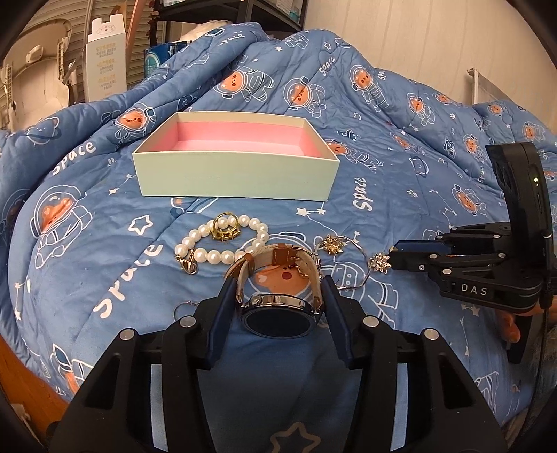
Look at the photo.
When you look at this picture and think about how far things are from the camera, which would you say is nearer, the spot at pixel (139, 70) or the spot at pixel (305, 284)?
the spot at pixel (305, 284)
Of the spot at pixel (196, 166) and the spot at pixel (372, 325), is the latter farther from the camera?
no
distance from the spot at pixel (372, 325) to the spot at pixel (196, 166)? Measure in millimetres.
178 millimeters
